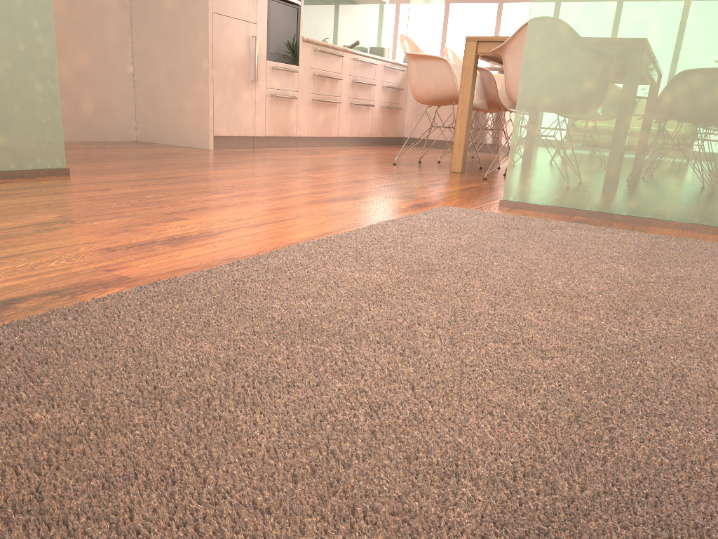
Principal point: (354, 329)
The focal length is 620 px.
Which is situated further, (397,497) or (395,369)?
(395,369)

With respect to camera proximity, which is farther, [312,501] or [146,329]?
[146,329]

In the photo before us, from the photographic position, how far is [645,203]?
2279mm

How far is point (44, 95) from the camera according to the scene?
2.37 meters

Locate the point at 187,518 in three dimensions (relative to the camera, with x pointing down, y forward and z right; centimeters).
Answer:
(14, 46, -12)

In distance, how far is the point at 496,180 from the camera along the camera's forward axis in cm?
367

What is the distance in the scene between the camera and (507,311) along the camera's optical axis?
1032 mm

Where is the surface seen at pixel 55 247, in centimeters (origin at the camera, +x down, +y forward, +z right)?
(-18, 133, -64)

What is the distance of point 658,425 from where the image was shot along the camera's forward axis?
2.19 feet

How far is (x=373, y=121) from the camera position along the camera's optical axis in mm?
6652

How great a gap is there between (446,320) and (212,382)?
1.36 feet

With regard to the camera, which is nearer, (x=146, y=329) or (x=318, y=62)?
(x=146, y=329)

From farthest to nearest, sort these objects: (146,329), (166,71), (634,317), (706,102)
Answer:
(166,71) > (706,102) > (634,317) > (146,329)

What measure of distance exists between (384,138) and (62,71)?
372 centimetres

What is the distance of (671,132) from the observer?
7.16 feet

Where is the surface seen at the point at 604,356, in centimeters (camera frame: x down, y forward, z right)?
(4, 87, 35)

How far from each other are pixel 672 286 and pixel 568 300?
0.31 m

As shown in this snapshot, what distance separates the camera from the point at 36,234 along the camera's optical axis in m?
1.45

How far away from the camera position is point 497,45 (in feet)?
12.2

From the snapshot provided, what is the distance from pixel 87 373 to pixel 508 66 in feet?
11.2

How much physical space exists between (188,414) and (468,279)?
75 centimetres

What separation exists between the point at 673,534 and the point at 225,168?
122 inches

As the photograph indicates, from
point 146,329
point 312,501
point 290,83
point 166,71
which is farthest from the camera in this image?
point 290,83
